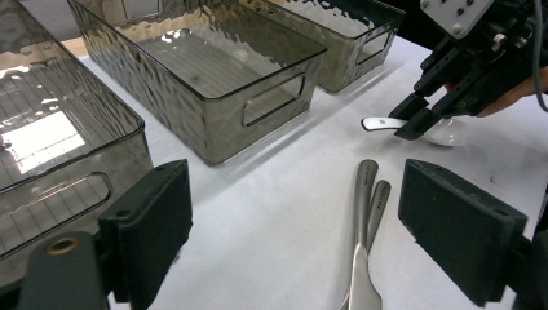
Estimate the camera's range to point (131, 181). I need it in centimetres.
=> Approx. 19.5cm
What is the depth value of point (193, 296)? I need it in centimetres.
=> Approx. 18.3cm
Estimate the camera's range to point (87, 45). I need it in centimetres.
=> Approx. 34.1cm
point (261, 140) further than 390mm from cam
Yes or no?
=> No
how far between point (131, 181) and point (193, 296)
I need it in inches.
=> Approx. 3.5in
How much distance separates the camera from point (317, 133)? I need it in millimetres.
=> Approx. 310mm
